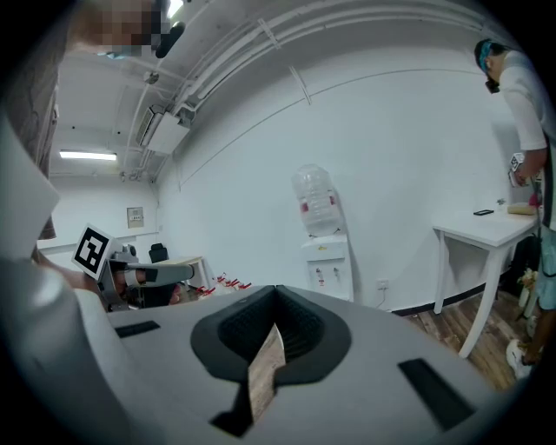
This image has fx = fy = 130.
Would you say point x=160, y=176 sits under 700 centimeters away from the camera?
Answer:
Yes.
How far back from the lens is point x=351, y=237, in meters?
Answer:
The camera is 0.968 meters from point x=351, y=237.
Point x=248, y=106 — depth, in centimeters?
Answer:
Depth: 140.3 centimeters.
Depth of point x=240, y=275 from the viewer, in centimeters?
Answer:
160.7 centimeters from the camera.
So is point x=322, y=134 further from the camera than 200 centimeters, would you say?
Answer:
No.
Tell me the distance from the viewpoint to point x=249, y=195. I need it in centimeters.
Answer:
It's 144.7 centimeters away.
